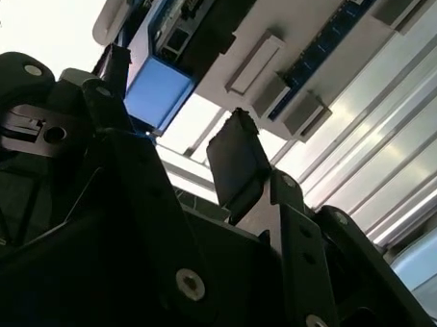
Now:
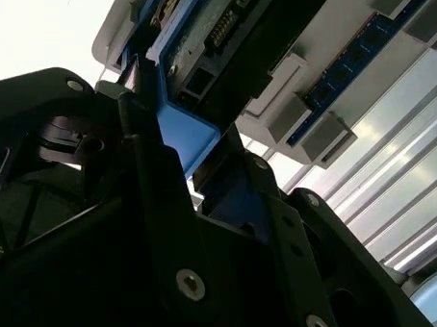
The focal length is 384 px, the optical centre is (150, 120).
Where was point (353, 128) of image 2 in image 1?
[331, 107]
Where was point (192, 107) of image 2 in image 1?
[172, 61]
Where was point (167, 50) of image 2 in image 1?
[154, 21]
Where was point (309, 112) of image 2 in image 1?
[288, 89]
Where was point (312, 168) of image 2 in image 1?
[295, 144]
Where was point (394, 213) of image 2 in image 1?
[371, 189]
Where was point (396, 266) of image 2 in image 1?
[375, 240]
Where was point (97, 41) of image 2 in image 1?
[97, 26]
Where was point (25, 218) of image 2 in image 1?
[26, 211]
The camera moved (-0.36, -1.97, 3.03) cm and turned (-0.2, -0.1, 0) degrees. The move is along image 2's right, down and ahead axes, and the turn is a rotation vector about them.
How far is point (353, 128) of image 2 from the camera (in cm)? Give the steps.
Match in image 1: (331, 107)
Lens distortion: small
With the camera's turn undone = (331, 107) rotated by (0.2, 0.1, 0) degrees = (332, 106)
Disparity in y = 106 - 128 = -22 px
Pixels from centre = 106 - 120 = -14 px
Depth = (focal length * move down - pixels from centre * move ahead) / disparity = (384 * (-1.97) - (-14) * 3.03) / (-22) = (-756.48 - (-42.42)) / (-22) = -714.06 / (-22) = 32.5 cm
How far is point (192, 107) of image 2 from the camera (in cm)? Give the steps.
Match in image 1: (172, 61)
Lens distortion: small
With the camera's turn undone = (172, 61) rotated by (0.2, 0.1, 0) degrees = (173, 60)
Disparity in y = 60 - 107 = -47 px
Pixels from centre = 60 - 120 = -60 px
Depth = (focal length * move down - pixels from centre * move ahead) / disparity = (384 * (-1.97) - (-60) * 3.03) / (-47) = (-756.48 - (-181.8)) / (-47) = -574.68 / (-47) = 12.2 cm
